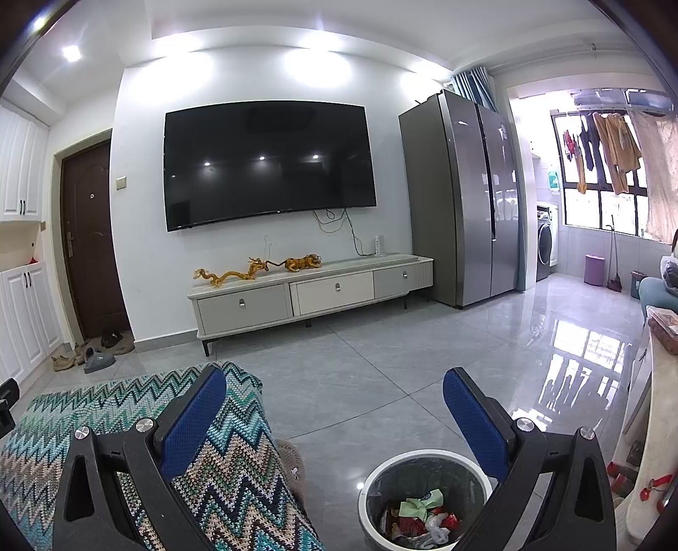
From where the picture was taken, the fridge at (467, 198) is about five feet away.
Going straight from the round white trash bin at (373, 478) to the fridge at (467, 198) covers six feet.
The distance separating the blanket at (127, 406) and the spot at (204, 187) is roughly five feet.
The TV cabinet at (313, 291) is more remote from the camera than the blanket at (127, 406) by five feet.
From the lens, the wall TV at (267, 161) is about five feet away.
The wall TV at (267, 161) lies at a distance from the TV cabinet at (313, 291) of about three feet.
The spot at (204, 187) appears at a camera distance of five feet.
Between the spot at (173, 121) and the round white trash bin at (373, 478), the lens is nearest to the round white trash bin at (373, 478).
